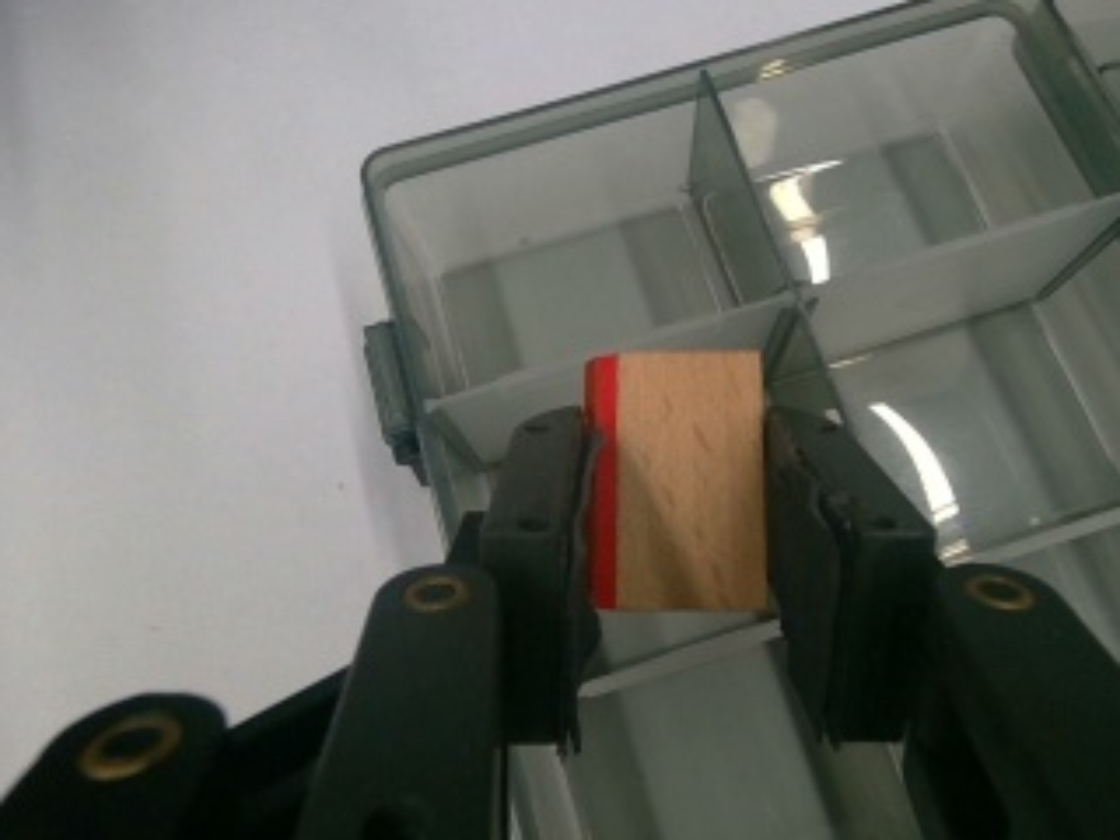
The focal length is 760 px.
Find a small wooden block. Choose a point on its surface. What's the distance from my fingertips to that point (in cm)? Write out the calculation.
Where the fingertips would meet: pixel (671, 464), depth ≈ 11.2 cm
Small wooden block: pixel (677, 516), depth ≈ 8.8 cm
Forward = object depth − fingertip depth = 8.8 − 11.2 = -2.4 cm
Right of the fingertips ≈ -0.1 cm
Down from the fingertips ≈ 0.5 cm
Straight-line distance = √(forward² + right² + down²) = √((-2.4)² + (-0.1)² + 0.5²) = 2.5 cm
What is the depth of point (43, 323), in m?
0.174
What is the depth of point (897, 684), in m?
0.074
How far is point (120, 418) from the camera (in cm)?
16.7
